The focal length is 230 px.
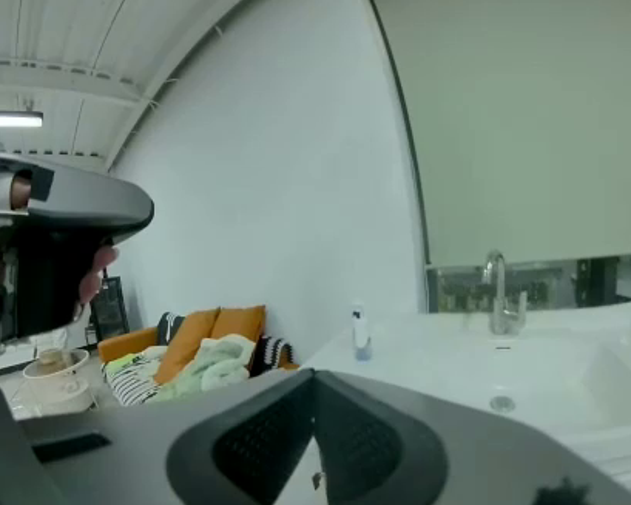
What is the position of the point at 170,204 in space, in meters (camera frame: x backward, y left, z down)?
(-1.698, 1.178, -0.389)

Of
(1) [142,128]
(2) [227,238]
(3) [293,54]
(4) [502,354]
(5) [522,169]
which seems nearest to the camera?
(4) [502,354]

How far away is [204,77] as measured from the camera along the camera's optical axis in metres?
1.35

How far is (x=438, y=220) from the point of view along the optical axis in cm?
83.6

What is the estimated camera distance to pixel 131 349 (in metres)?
1.62

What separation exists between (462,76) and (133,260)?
3409mm

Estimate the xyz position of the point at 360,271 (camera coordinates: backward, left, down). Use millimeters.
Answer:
(-861, -168, 70)

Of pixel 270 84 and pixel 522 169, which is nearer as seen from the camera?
pixel 522 169

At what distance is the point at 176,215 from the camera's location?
163.9 centimetres

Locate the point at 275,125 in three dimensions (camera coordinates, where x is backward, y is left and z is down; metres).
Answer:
(-1.024, 0.193, -0.605)

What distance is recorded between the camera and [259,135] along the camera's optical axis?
1084 mm

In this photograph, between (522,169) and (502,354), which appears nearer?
(502,354)

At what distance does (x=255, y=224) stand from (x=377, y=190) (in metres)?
0.64

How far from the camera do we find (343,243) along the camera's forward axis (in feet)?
2.91

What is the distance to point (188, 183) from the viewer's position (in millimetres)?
1503

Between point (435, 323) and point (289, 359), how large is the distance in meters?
0.73

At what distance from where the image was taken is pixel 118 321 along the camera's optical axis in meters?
2.18

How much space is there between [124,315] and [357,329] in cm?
293.6

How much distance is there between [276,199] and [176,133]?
129.6 centimetres

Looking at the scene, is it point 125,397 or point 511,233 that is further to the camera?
point 125,397

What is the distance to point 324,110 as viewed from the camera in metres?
0.88

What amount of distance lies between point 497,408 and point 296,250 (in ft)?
2.86

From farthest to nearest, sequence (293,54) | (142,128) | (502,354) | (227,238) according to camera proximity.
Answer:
1. (142,128)
2. (227,238)
3. (293,54)
4. (502,354)
